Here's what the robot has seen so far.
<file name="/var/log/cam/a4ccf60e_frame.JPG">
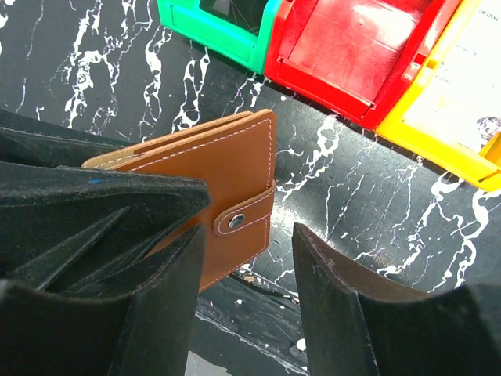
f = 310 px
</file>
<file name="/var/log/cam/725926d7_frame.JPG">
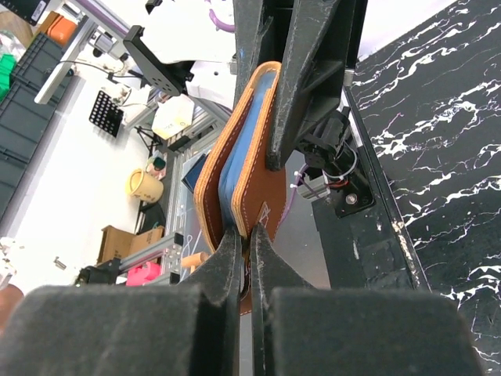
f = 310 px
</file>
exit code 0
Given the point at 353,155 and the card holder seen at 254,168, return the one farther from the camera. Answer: Comparing the card holder seen at 254,168 and the point at 353,155, the more distant object is the point at 353,155.
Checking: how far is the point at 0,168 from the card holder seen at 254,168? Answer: The segment joining the point at 0,168 and the card holder seen at 254,168 has a length of 2352mm.
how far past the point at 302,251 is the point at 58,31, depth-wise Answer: Along the optical axis, the point at 58,31 is offset behind the point at 302,251 by 2036mm.
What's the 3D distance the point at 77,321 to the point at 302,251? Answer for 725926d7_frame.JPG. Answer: The distance separating the point at 77,321 and the point at 302,251 is roughly 544mm.
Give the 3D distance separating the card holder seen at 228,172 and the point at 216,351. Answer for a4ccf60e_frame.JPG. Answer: Measured in 3D, the distance from the card holder seen at 228,172 to the point at 216,351 is 334mm.
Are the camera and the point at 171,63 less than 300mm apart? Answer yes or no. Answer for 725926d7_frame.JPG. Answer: No
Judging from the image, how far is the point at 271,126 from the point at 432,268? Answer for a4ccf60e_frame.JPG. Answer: The actual distance between the point at 271,126 and the point at 432,268 is close to 288mm.
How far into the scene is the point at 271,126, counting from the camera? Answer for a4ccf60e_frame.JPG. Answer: Looking through the camera, the point at 271,126 is about 134mm away.
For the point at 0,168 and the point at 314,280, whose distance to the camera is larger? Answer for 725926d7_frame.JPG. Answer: Comparing how far the point at 0,168 and the point at 314,280 are from the camera, the farther is the point at 0,168.
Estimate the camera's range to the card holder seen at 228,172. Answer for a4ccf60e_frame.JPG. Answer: The range from the camera to the card holder seen at 228,172 is 135mm.
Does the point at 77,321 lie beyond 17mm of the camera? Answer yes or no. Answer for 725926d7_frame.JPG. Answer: Yes
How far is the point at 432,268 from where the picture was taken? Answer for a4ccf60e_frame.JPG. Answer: The depth at the point at 432,268 is 325mm.
